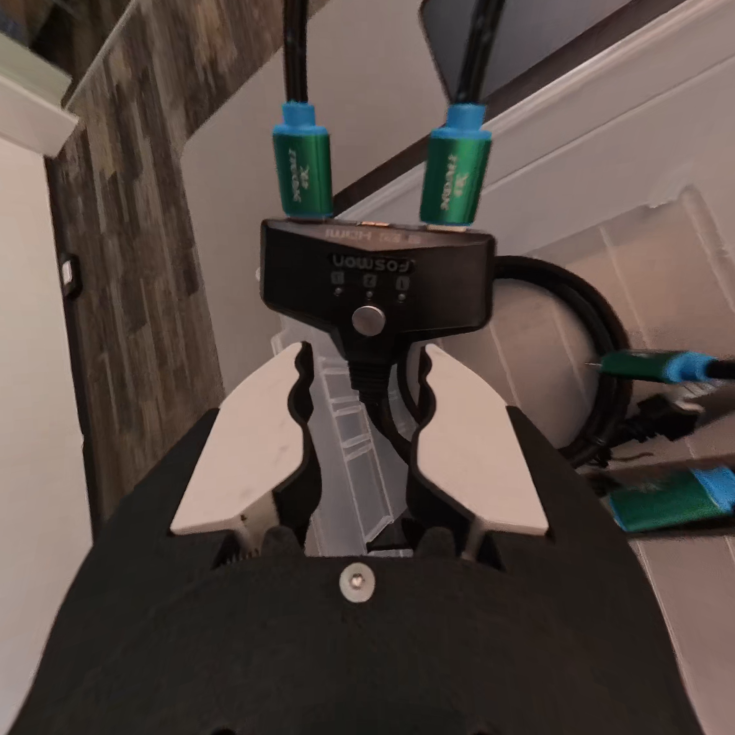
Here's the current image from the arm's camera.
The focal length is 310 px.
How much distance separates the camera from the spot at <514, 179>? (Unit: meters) 0.125 m
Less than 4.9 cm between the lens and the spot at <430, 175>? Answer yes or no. no
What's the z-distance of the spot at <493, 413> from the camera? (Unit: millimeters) 91 mm
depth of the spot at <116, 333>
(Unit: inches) 71.3 in
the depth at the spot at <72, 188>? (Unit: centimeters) 209.5 cm
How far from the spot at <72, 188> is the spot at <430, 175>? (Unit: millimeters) 3065 mm
